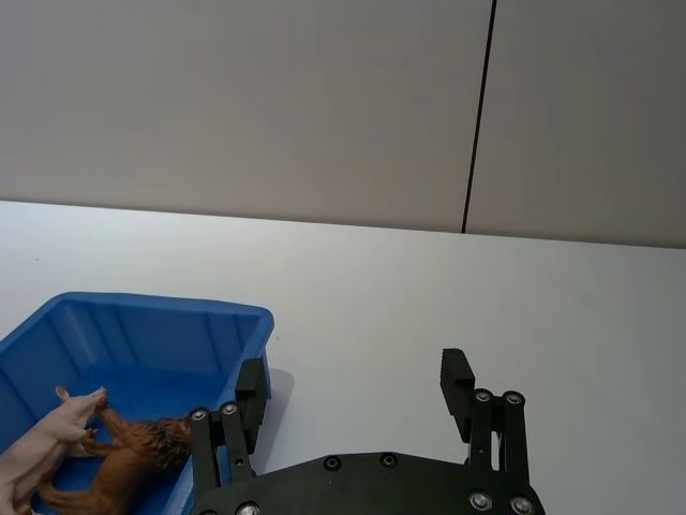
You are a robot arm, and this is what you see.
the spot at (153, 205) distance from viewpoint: 59 cm
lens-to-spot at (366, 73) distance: 45 cm
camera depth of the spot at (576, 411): 30 cm
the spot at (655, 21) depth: 37 cm
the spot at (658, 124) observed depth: 41 cm
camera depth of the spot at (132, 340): 33 cm
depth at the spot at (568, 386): 32 cm
